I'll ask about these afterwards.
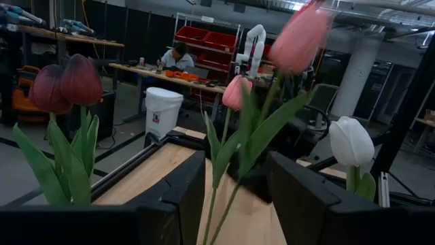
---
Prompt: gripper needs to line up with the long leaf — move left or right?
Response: left

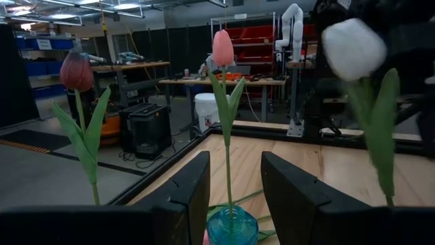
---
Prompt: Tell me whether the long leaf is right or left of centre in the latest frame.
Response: left

